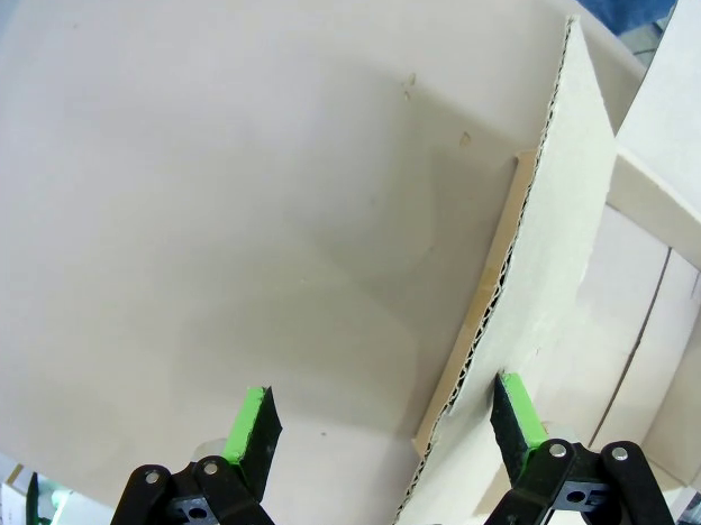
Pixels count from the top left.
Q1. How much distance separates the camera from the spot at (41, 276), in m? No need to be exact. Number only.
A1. 0.24

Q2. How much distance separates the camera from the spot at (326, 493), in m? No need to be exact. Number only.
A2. 0.32

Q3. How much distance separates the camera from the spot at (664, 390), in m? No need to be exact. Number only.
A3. 0.40

